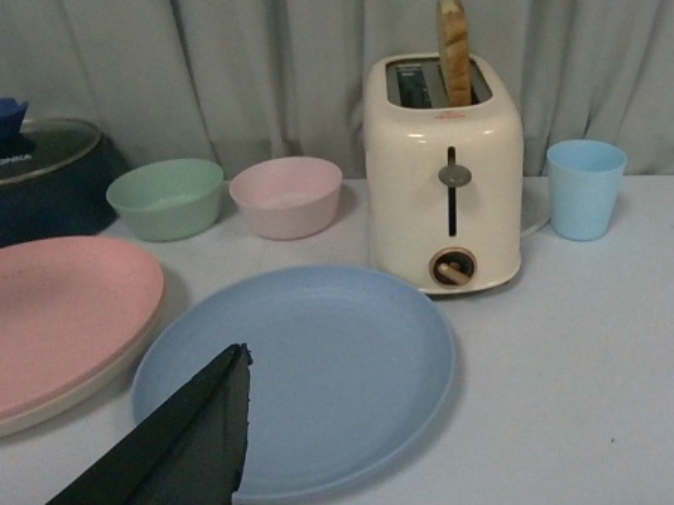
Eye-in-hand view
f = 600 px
Input: whats the distance to the blue plate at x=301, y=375 from the gripper fingers
In mm, please. A rough figure will do. Say it as you would aloud.
Output: Three hundred seventy-five millimetres.
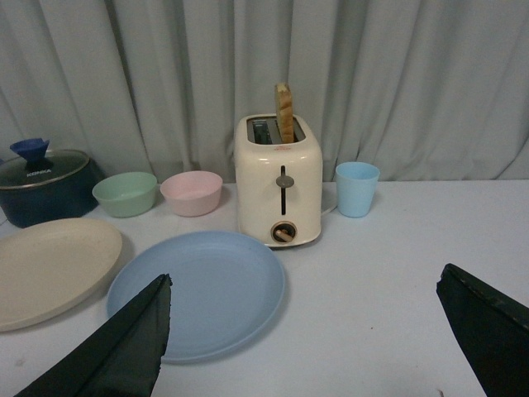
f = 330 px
Input: whats the distance to the blue plate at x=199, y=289 from the gripper fingers
In mm, please. A rough figure will do. Say it as you would aloud.
Output: Three hundred seventy-seven millimetres.
